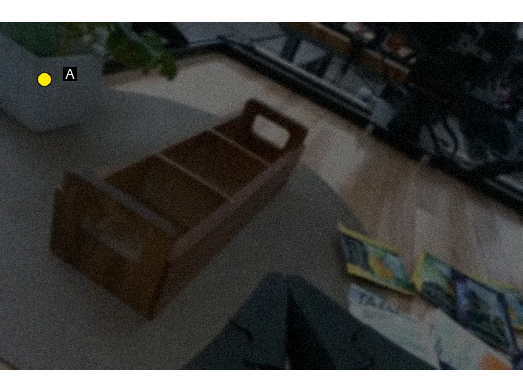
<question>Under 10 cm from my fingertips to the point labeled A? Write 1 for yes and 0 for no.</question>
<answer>0</answer>
